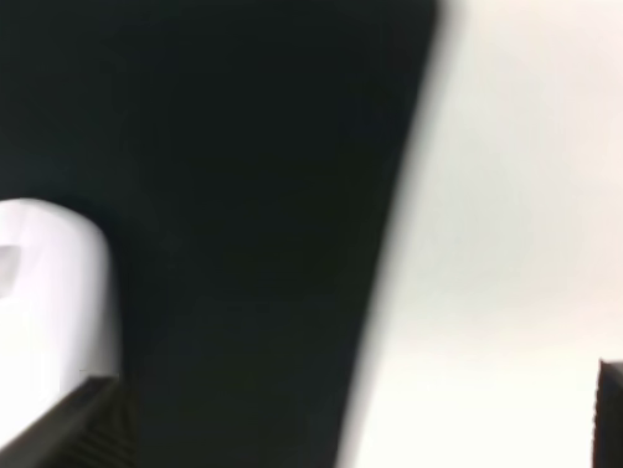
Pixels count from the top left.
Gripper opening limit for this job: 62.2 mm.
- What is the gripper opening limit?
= 62.2 mm
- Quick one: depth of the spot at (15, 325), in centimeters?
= 28.1
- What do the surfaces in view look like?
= There is a blurry black area beside a plain white one.
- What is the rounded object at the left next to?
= The rounded white object is next to the black area.
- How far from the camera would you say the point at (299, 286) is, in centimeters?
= 28.0
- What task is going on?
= The task can't be told from this blurry close-up view.
